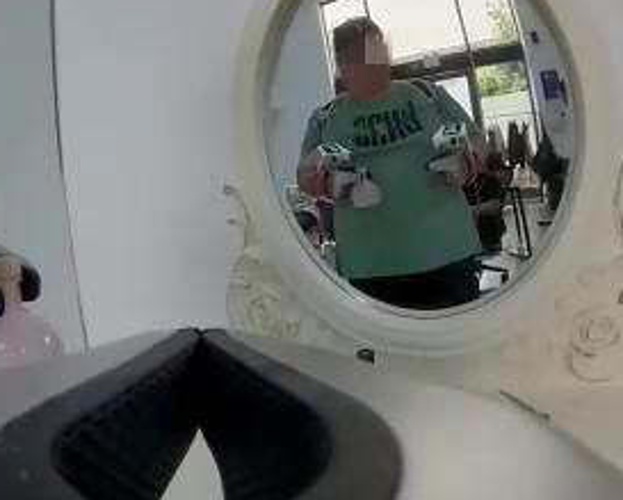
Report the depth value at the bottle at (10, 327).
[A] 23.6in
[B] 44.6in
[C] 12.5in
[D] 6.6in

[D] 6.6in

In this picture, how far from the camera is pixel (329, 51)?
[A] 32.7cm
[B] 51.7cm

[B] 51.7cm

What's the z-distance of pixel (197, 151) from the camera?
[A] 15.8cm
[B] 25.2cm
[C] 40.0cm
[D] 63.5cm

[D] 63.5cm

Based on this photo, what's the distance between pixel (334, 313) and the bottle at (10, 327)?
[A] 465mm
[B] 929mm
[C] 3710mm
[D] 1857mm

[A] 465mm

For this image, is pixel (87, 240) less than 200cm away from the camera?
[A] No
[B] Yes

[B] Yes

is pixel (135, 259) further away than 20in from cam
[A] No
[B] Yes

[B] Yes

